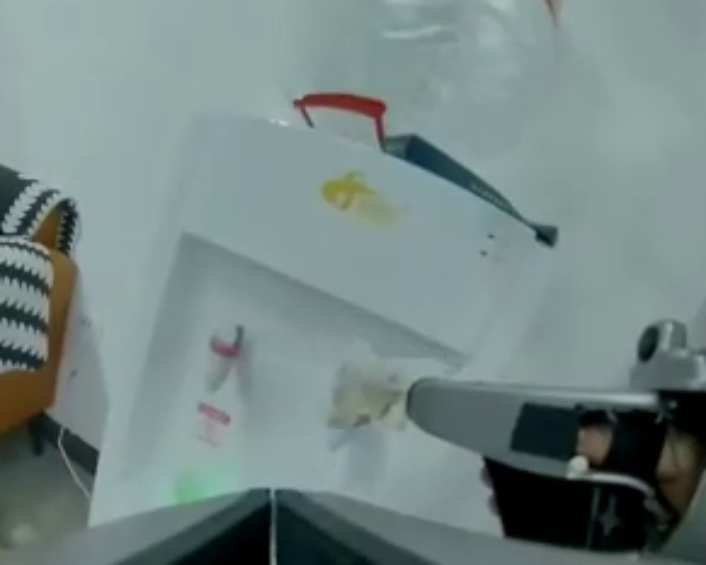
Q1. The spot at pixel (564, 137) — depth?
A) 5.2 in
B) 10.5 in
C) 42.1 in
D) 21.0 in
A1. D

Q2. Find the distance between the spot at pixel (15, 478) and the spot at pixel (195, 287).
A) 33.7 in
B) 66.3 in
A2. A

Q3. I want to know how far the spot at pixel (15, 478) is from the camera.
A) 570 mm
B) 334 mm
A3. A

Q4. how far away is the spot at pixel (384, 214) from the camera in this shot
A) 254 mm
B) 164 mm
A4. A

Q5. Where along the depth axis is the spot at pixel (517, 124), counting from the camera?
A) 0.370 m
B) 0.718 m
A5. A

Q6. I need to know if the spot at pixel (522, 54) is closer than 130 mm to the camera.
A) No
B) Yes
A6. A

